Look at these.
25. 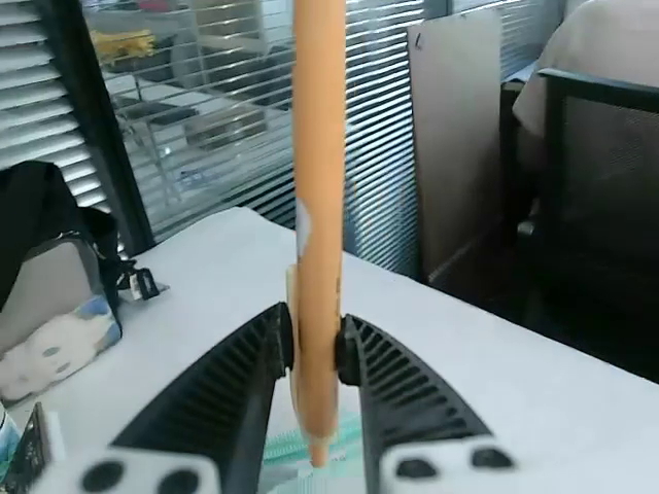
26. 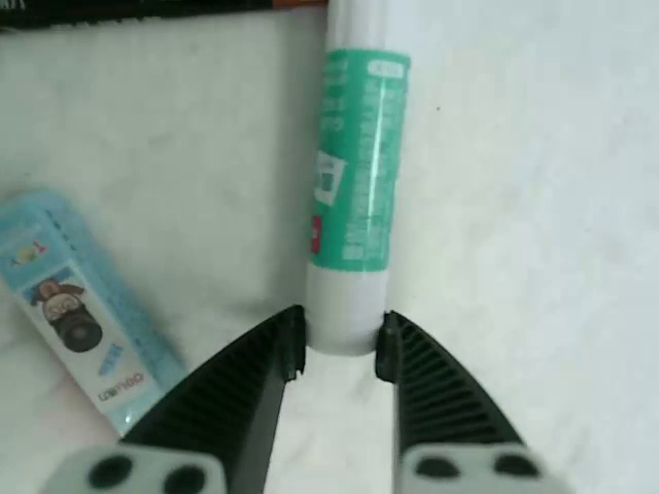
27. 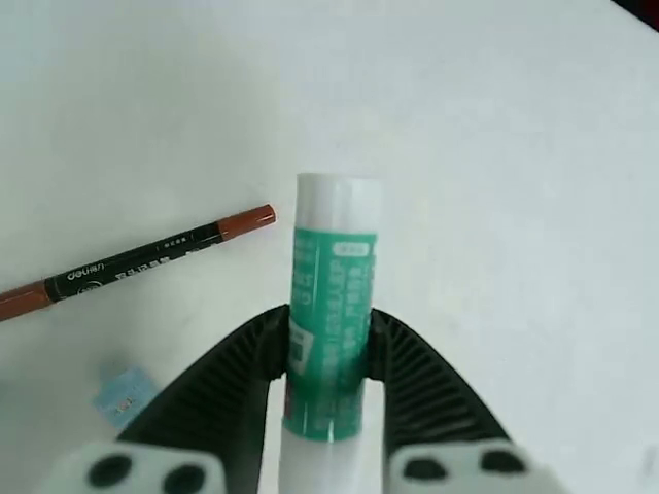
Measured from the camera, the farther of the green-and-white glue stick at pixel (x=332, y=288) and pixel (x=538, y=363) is pixel (x=538, y=363).
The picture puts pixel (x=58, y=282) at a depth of 19.6 cm.
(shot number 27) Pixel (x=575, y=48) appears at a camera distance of 24.0 cm.
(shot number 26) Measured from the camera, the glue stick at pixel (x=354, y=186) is 10.9 cm away.
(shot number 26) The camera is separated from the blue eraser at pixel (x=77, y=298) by 11.6 cm.
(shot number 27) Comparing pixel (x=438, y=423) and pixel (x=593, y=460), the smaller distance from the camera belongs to pixel (x=438, y=423).
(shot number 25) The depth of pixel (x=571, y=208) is 69.9 cm.
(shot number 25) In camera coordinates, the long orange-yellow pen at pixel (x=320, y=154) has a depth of 9.4 cm.
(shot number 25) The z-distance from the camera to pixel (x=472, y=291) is 128.2 cm.
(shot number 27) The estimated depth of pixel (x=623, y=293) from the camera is 24.0 cm.
